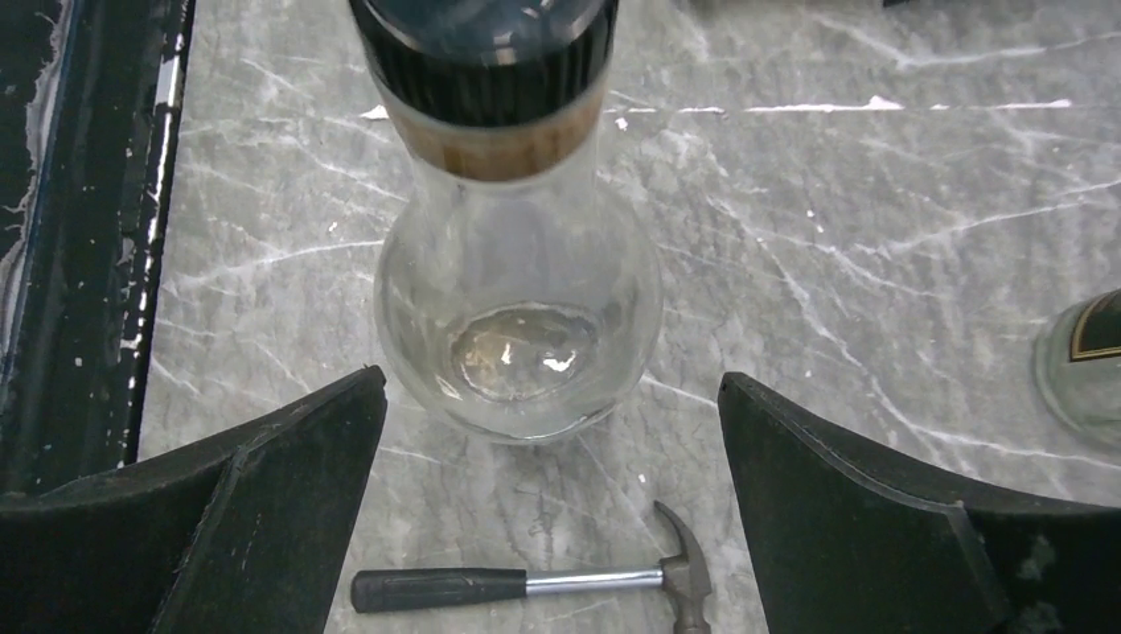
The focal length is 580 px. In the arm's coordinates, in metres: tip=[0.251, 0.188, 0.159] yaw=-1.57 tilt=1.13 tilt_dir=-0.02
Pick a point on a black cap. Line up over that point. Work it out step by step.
Black cap: at (484, 62)
Going straight down, the gripper lands at: (544, 424)
Offset right in the picture ~ -0.007 m
Offset up in the picture ~ 0.017 m
Picture right, in the arm's axes = (cos(yaw), sin(yaw)) = (cos(-1.57), sin(-1.57)) = (0.001, -1.000)
Picture up, in the arm's axes = (-sin(yaw), cos(yaw)) = (1.000, 0.001)
Move = offset right * picture right + offset up * picture up = -0.007 * (0.001, -1.000) + 0.017 * (1.000, 0.001) = (0.017, 0.007) m
Goal = tip + move = (0.251, 0.188) + (0.017, 0.007) = (0.268, 0.195) m
Distance to move = sqrt(0.017**2 + 0.007**2) = 0.018 m
Already lined up (within 0.02 m)? 0.018 < 0.02, so yes
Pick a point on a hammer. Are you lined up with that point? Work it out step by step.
Hammer: at (386, 591)
Going straight down, the gripper lands at: (544, 424)
Offset right in the picture ~ -0.071 m
Offset up in the picture ~ -0.077 m
Picture right, in the arm's axes = (cos(yaw), sin(yaw)) = (cos(-1.57), sin(-1.57)) = (0.001, -1.000)
Picture up, in the arm's axes = (-sin(yaw), cos(yaw)) = (1.000, 0.001)
Move = offset right * picture right + offset up * picture up = -0.071 * (0.001, -1.000) + (-0.077) * (1.000, 0.001) = (-0.077, 0.071) m
Goal = tip + move = (0.251, 0.188) + (-0.077, 0.071) = (0.174, 0.259) m
Distance to move = sqrt((-0.077)**2 + 0.071**2) = 0.105 m
Lined up (within 0.02 m)? 0.105 >= 0.02, so no
